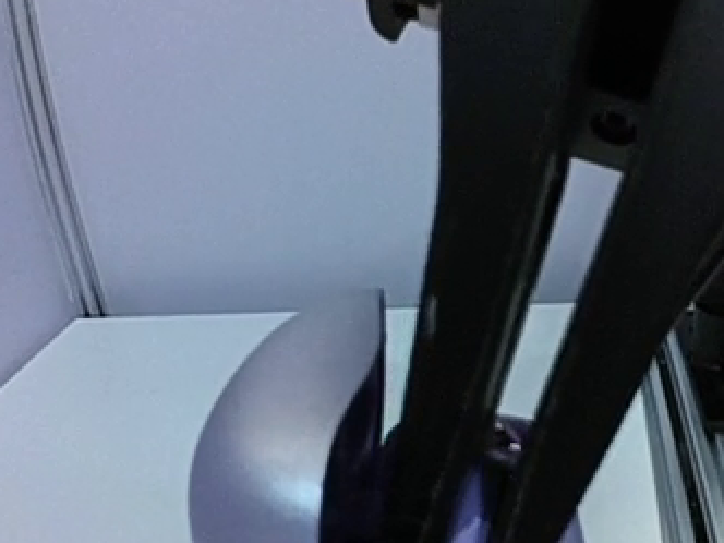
Measured from the camera, is point (380, 271) farther than point (232, 417)?
[1] No [2] Yes
2

How far back from point (670, 273) is point (179, 44) along the optical axis?
[1] 76.7 cm [2] 49.7 cm [3] 118.3 cm
1

Which of these two is further from the camera: point (110, 515), point (186, 341)?
[1] point (186, 341) [2] point (110, 515)
1

need distance point (670, 273) to point (186, 341)
[1] 82.2 cm [2] 138.3 cm [3] 48.9 cm
1

What is the true 3D distance from point (110, 515) to point (62, 247)?
[1] 15.9 cm [2] 49.4 cm [3] 9.0 cm [4] 28.0 cm
2

distance from camera to point (62, 247)?
[1] 51.5 cm [2] 95.5 cm
2

